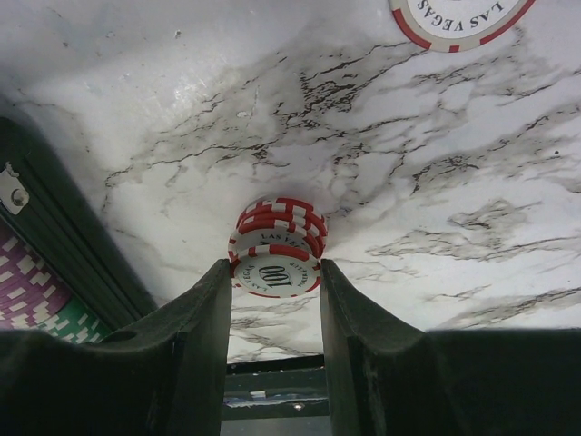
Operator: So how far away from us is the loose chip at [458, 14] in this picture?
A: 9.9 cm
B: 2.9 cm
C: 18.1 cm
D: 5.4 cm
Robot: A
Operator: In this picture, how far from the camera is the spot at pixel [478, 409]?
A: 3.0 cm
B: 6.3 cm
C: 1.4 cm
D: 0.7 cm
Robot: A
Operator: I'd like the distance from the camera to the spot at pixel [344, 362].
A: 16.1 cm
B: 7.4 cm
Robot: B
